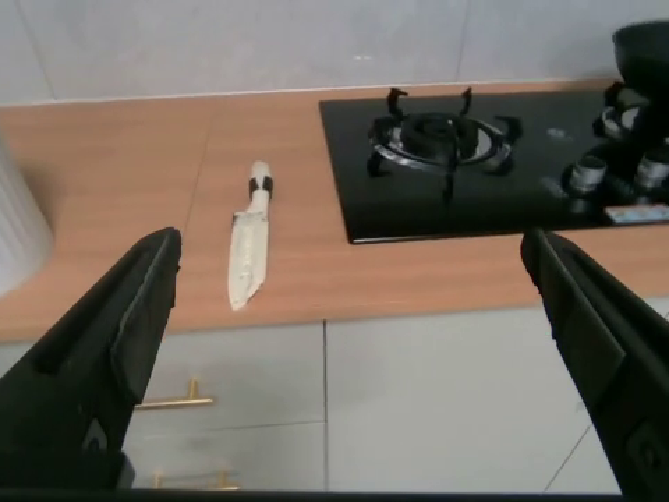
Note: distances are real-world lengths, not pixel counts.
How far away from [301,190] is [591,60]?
2.456 feet

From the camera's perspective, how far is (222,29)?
80.3 centimetres

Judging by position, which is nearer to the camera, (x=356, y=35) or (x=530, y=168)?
(x=530, y=168)

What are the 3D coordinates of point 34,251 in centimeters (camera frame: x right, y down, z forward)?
(-31.6, 0.1, 46.4)

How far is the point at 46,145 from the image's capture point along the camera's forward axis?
62.6 cm

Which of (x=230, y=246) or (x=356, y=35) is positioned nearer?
(x=230, y=246)

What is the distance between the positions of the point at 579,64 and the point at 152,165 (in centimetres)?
85.4

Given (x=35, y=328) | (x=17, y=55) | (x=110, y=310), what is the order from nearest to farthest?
(x=110, y=310) < (x=35, y=328) < (x=17, y=55)

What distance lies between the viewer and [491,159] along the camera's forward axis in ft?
2.020

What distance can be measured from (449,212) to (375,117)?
232mm

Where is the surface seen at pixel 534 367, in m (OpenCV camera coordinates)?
(0.251, 0.147, 0.579)

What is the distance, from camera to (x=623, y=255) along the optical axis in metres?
0.485

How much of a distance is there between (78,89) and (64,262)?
537 mm

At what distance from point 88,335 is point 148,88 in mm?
891

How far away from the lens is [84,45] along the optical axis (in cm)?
79.4

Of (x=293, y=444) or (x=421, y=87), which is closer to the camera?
(x=293, y=444)

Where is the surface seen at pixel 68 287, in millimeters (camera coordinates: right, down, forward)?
(-259, 36, 431)

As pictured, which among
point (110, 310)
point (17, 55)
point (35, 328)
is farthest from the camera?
point (17, 55)

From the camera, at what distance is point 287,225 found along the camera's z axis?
0.499 meters

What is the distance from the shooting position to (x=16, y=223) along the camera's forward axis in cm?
45.2

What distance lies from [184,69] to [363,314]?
644 millimetres

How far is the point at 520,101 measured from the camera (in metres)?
0.770

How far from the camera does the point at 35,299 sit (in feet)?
1.397
